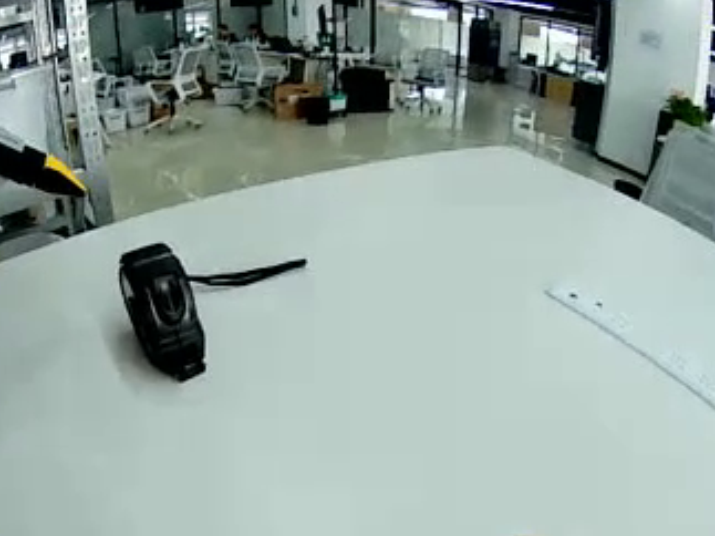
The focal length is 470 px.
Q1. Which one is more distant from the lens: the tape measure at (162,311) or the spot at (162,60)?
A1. The spot at (162,60).

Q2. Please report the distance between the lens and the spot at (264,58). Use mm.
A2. 4906 mm.

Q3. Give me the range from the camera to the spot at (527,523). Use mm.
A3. 252 mm.

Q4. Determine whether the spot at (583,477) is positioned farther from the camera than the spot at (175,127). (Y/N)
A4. N.

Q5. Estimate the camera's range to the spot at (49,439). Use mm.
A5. 263 mm.

